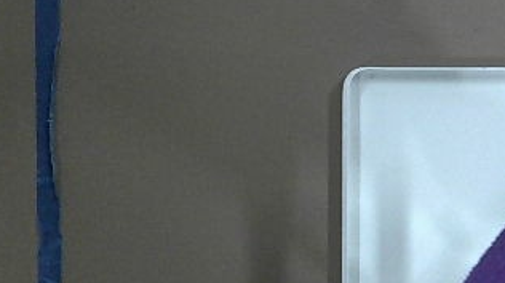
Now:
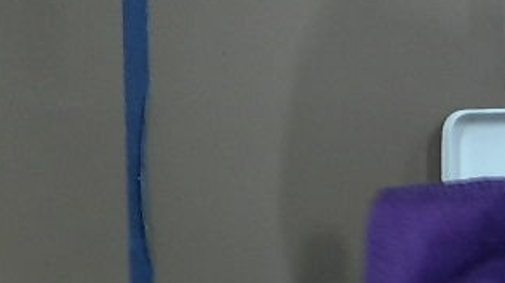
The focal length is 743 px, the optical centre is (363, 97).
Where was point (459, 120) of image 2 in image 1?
[358, 77]
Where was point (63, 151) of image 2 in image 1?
out of view
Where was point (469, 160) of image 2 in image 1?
[367, 115]
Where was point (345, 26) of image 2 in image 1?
out of view
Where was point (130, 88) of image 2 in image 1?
[41, 37]
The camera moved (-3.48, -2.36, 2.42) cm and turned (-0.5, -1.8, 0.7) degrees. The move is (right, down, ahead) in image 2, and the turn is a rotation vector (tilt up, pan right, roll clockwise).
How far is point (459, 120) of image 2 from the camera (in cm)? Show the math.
Same point in image 1: (358, 77)
Lens distortion: small
With the camera's turn undone = (358, 77) rotated by (0.5, 1.8, -0.7) degrees = (381, 70)
Parallax in x = 381 − 459 = -78 px
Pixels from centre = 381 − 363 = 18 px
Depth = (focal length × move right − pixels from centre × move ahead) ÷ parallax = (743 × (-3.48) − 18 × 2.42) ÷ (-78) = (-2585.64 − 43.56) ÷ (-78) = -2629.2 ÷ (-78) = 33.7 cm
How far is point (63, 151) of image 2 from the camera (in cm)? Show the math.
Same point in image 1: out of view, so can't triangulate
Depth by eye ≈ 29.4 cm
